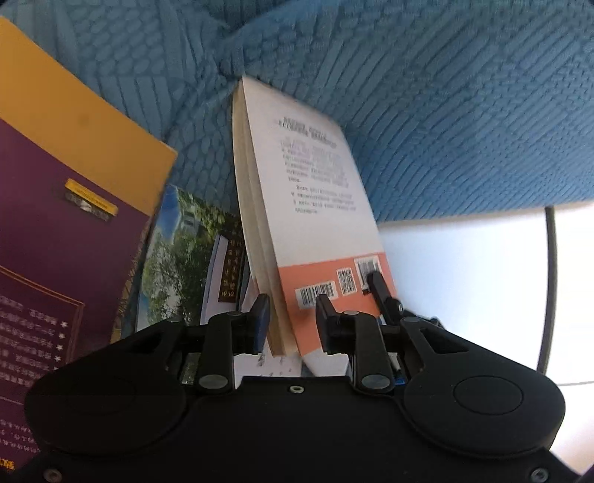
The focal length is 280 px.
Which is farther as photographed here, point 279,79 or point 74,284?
point 279,79

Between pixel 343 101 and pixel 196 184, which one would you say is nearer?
pixel 196 184

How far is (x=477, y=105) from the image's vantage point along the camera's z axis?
0.620 feet

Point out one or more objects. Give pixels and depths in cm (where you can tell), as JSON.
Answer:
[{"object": "blue textured cloth", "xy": [446, 112], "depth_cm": 21.1}, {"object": "purple book", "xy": [56, 242]}]

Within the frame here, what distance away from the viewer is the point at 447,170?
0.292 meters

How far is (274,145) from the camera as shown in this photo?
0.610ft

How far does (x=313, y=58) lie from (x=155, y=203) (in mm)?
157

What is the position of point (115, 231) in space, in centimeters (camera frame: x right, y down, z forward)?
(-8.2, -0.2, 10.6)

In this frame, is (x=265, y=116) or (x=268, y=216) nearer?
(x=268, y=216)

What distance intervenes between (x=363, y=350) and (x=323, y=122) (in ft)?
0.720

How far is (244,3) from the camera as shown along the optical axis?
0.153 meters

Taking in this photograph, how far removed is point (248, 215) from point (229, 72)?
0.403 ft

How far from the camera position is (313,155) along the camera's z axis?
21.5 cm

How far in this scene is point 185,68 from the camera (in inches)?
6.15

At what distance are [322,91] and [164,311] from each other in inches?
8.33

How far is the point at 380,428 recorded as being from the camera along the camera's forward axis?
1.74 inches

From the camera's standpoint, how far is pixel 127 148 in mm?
110

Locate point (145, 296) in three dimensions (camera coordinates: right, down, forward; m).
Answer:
(-0.089, 0.035, 0.144)
